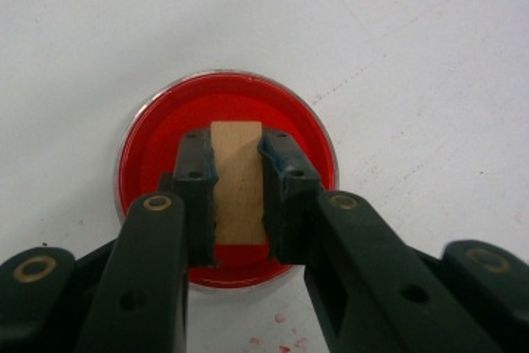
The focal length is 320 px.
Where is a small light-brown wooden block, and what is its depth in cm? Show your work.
Location: (235, 136)
Edge pixels: (235, 123), (240, 243)
Size in pixels = √((240 − 235)² + (243 − 123)²) = 120 px
Actual size ≈ 3.9 cm
Distance from the camera = focal length × actual size / size in pixels = 320 × 3.9 / 120 = 10.4 cm
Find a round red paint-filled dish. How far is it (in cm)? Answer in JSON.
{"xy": [218, 96], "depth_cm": 11.8}
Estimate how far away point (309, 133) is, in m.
0.115
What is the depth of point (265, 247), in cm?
10.7
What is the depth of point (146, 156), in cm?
11.4
